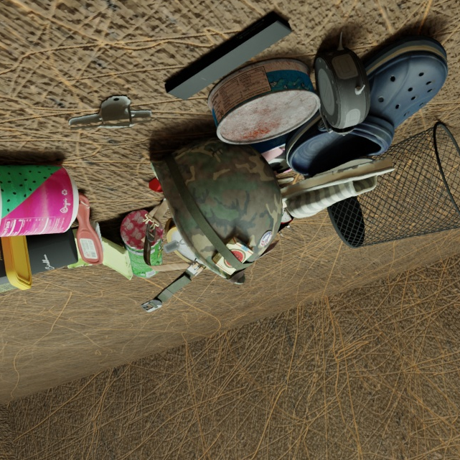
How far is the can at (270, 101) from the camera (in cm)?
80.5
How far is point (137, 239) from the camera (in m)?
1.173
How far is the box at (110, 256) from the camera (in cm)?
119.7
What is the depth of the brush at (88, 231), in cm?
103.4
